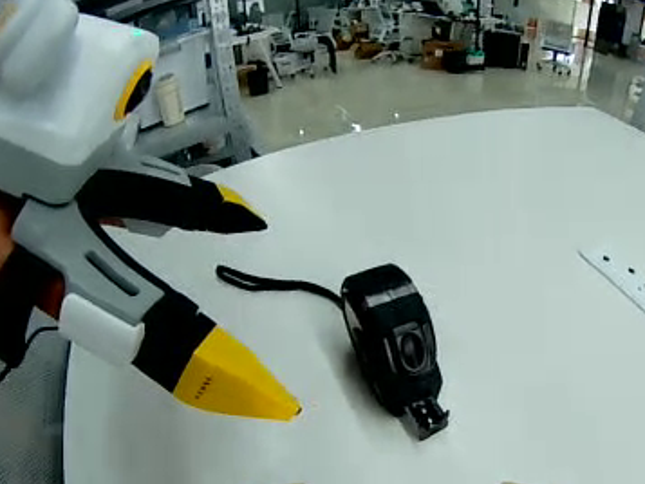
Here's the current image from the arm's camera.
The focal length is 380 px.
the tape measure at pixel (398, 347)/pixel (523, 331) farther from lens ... Pixel (523, 331)
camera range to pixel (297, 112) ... 336 centimeters
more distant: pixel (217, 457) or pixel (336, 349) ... Pixel (336, 349)
